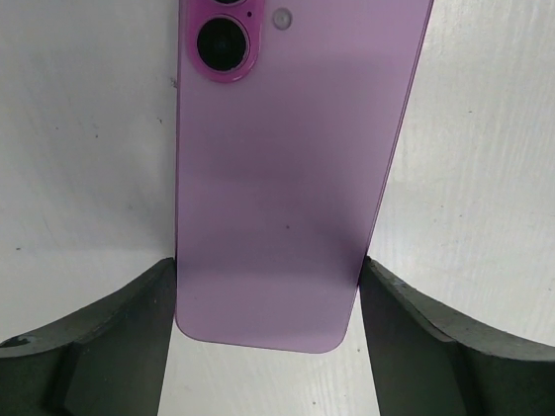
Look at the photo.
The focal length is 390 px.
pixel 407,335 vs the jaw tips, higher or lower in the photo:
lower
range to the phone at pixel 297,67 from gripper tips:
0.074m
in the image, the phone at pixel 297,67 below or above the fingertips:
above
